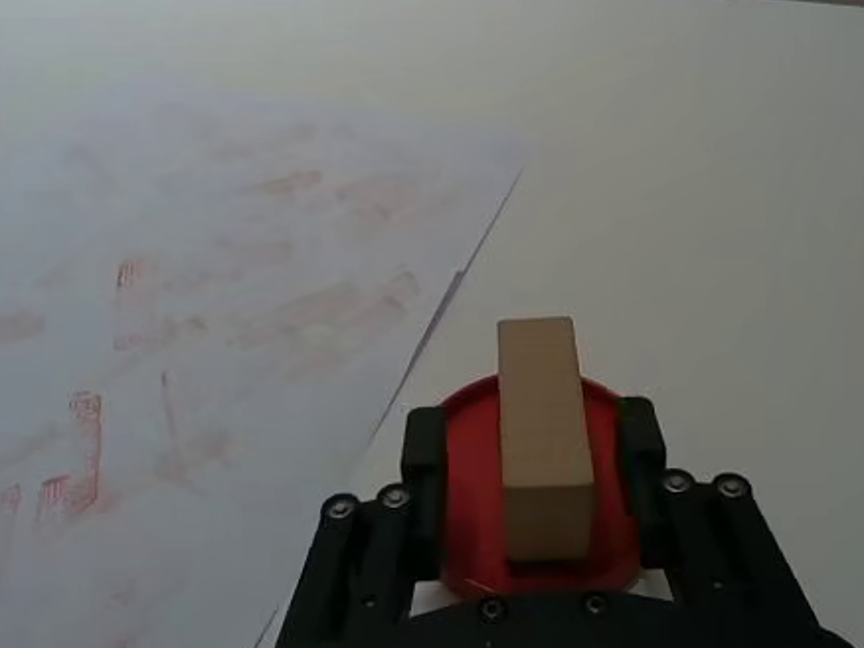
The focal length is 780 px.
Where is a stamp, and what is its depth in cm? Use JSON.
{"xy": [542, 439], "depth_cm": 16.0}
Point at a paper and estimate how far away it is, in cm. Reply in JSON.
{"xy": [139, 352], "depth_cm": 24.2}
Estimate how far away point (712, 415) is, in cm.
22.0
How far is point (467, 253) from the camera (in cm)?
27.3
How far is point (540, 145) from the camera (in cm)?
32.0
